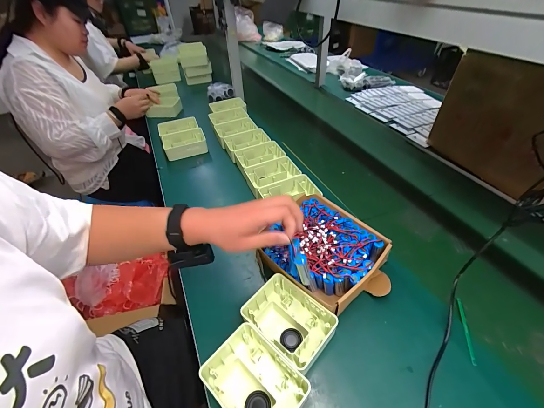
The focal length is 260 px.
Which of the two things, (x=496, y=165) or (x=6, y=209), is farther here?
(x=496, y=165)

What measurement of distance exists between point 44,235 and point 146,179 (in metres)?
1.001

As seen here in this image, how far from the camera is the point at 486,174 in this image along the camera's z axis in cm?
74.6

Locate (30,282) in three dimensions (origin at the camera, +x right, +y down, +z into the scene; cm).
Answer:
(-24.1, 7.9, 26.2)

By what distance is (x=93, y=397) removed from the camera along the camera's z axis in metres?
0.317

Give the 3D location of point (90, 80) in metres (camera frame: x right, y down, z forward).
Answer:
(-0.875, -0.596, 1.265)

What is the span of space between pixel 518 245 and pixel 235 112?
1.000 meters

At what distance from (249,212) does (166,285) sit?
747 mm

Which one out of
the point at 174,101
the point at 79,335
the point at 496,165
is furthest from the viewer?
the point at 174,101

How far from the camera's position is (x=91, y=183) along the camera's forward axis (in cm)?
112.2

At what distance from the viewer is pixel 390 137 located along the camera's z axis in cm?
102.4

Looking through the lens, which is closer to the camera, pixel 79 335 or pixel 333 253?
pixel 79 335

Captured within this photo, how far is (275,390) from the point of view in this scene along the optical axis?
0.404 metres

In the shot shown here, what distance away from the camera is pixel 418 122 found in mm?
1014

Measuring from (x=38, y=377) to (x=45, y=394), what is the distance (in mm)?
21

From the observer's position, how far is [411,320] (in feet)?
1.537

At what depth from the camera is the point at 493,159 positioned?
28.14 inches

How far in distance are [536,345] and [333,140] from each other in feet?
2.760

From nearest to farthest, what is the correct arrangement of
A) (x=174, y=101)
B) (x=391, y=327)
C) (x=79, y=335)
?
(x=79, y=335), (x=391, y=327), (x=174, y=101)

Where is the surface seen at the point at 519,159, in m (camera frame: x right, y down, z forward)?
(0.628, -0.114, 0.665)

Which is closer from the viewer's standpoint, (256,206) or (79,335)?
(79,335)

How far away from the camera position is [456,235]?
0.653 meters

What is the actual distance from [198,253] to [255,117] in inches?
40.03
